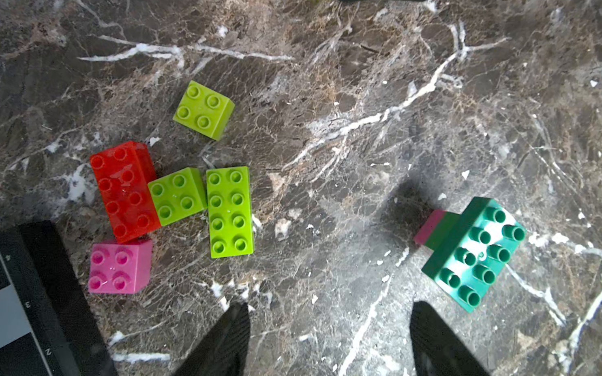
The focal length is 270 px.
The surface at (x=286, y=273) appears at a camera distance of 23.0 centimeters.
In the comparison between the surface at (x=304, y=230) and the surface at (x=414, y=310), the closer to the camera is the surface at (x=414, y=310).
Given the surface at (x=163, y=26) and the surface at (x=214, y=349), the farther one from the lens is the surface at (x=163, y=26).
